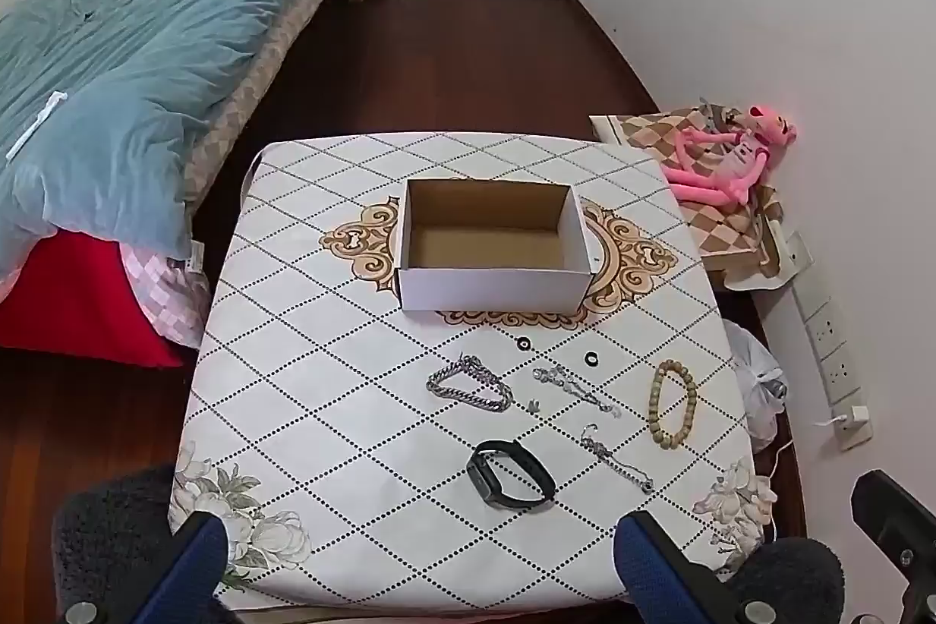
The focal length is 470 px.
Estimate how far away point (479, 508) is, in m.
0.378
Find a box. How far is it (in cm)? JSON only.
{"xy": [506, 247], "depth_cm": 48.8}
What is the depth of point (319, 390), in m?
0.427
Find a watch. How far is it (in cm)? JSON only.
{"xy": [481, 473], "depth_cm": 37.9}
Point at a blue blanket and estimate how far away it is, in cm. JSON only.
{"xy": [156, 31], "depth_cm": 60.9}
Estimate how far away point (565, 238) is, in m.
0.476
